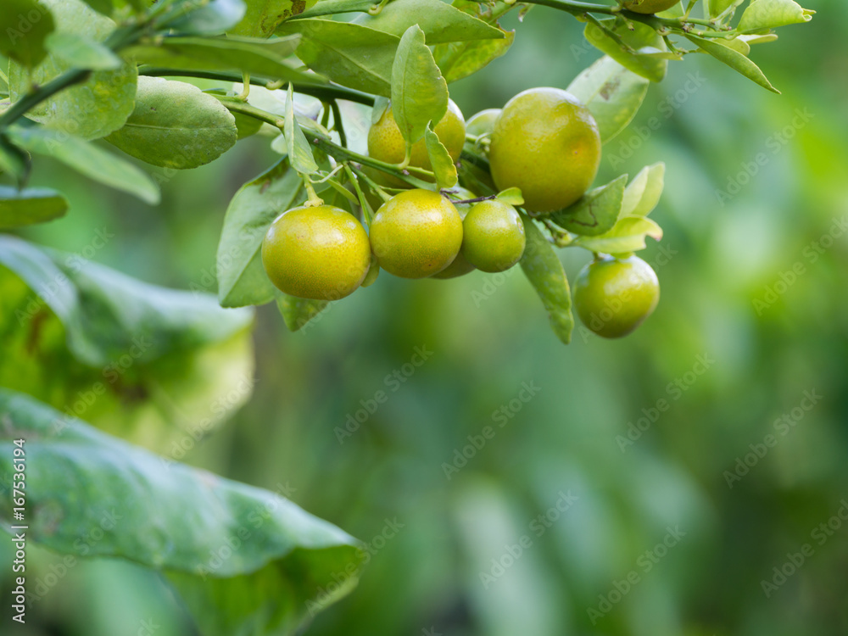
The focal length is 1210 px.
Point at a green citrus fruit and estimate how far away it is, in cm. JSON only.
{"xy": [545, 148], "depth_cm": 37.8}
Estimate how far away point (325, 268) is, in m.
0.340
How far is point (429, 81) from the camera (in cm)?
33.3
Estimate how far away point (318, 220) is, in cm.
34.2
